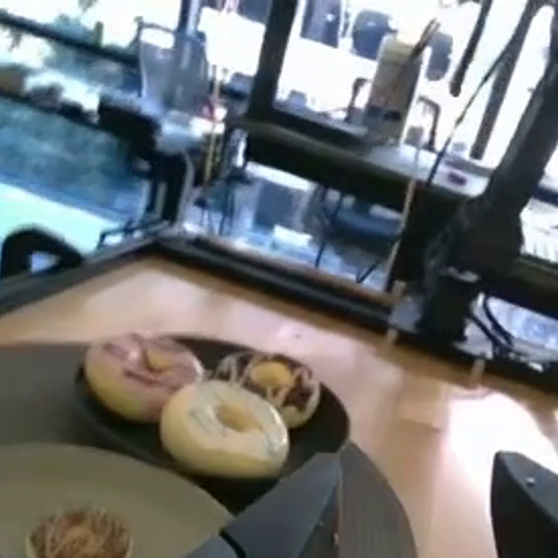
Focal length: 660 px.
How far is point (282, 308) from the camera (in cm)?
77.2
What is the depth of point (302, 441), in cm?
47.8
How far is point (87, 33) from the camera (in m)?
3.176
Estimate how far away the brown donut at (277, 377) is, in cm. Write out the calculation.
Physical size ≈ 8.1 cm
Opposite edges: (234, 354), (317, 409)
Size in pixels = √((317 - 234)² + (409 - 354)²) = 100 px
Depth = focal length × physical size / size in pixels = 660 × 8.1 / 100 = 53.5 cm
